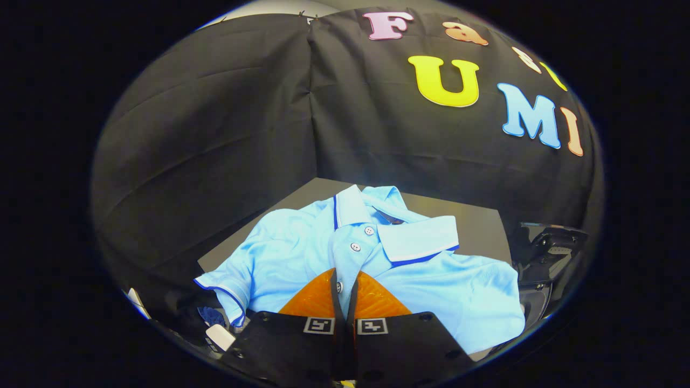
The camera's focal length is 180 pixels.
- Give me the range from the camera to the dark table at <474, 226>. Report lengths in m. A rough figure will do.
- It's about 0.24 metres away.
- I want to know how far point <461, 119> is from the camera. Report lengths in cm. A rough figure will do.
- Depth: 58 centimetres.
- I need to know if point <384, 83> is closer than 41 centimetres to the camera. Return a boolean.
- False
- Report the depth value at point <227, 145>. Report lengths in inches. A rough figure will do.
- 21 inches from the camera.
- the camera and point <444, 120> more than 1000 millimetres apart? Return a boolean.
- False
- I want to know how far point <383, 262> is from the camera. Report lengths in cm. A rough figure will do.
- It's roughly 17 centimetres from the lens.
